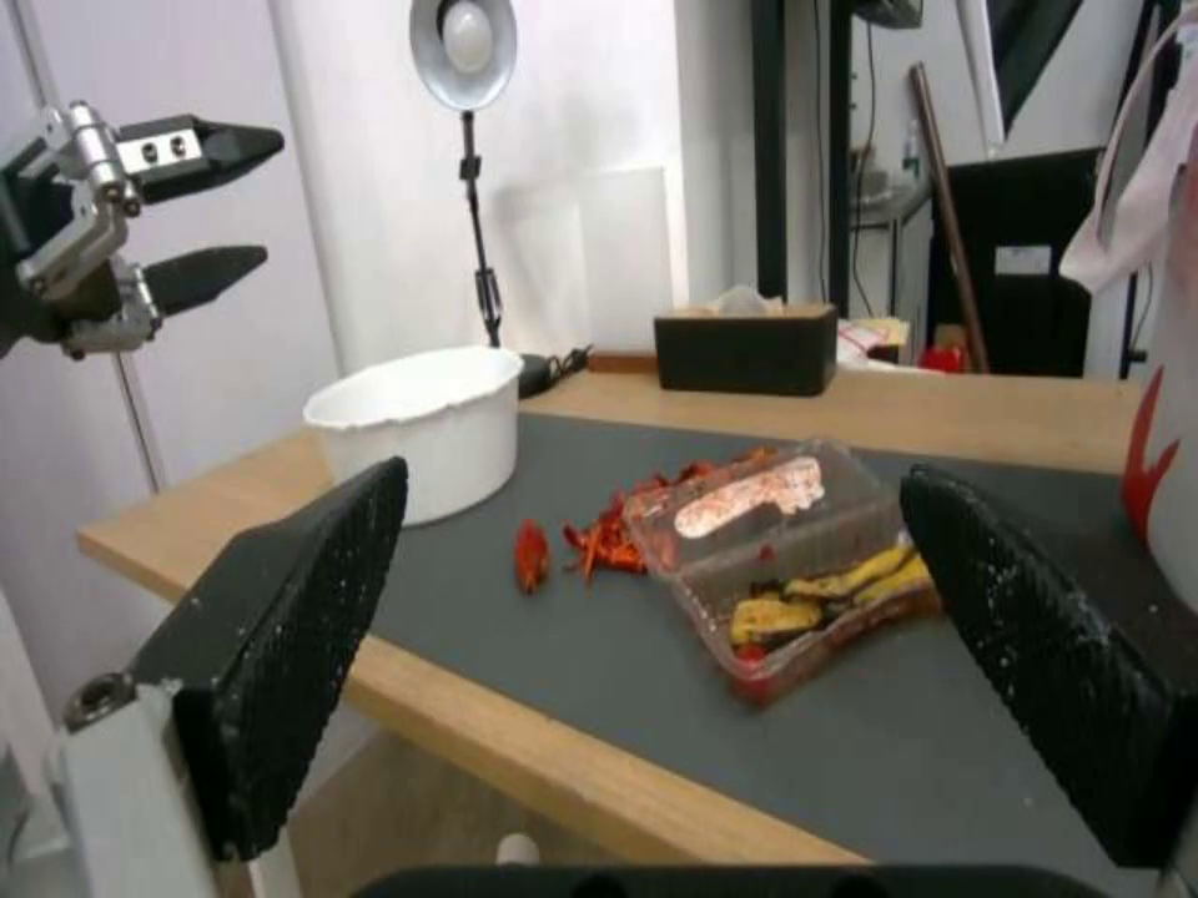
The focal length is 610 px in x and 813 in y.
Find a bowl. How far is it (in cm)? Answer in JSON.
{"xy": [431, 422], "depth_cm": 56.5}
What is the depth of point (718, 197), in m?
1.03
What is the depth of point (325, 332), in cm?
141.2
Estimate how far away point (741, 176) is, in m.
1.09
